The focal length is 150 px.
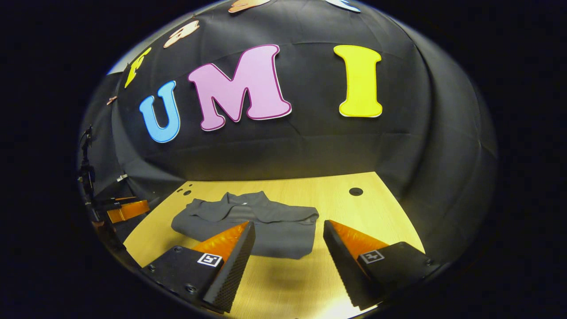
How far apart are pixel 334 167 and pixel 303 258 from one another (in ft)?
1.37

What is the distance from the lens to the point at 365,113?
400 mm

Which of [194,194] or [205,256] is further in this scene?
[194,194]

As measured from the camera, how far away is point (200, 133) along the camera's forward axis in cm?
50.4

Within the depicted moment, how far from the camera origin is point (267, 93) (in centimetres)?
39.8

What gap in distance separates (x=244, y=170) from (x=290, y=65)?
51.8 cm

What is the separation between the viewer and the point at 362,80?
0.33m

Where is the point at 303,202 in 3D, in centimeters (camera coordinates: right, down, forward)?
(6.7, 15.8, 48.0)

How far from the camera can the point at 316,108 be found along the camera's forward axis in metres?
0.42

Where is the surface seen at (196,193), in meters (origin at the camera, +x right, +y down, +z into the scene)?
(-0.459, 0.182, 0.630)

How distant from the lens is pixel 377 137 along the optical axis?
1.482 feet

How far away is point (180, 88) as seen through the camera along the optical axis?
382 millimetres

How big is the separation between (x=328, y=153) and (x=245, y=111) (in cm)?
35.5

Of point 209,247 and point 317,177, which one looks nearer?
point 209,247

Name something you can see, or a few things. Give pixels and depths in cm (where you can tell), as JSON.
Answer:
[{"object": "table", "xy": [283, 283]}, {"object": "garment", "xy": [283, 237], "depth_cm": 33.0}]

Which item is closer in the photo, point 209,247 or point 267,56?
point 209,247

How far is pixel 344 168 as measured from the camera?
56.7cm

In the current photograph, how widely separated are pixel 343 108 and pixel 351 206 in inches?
14.38
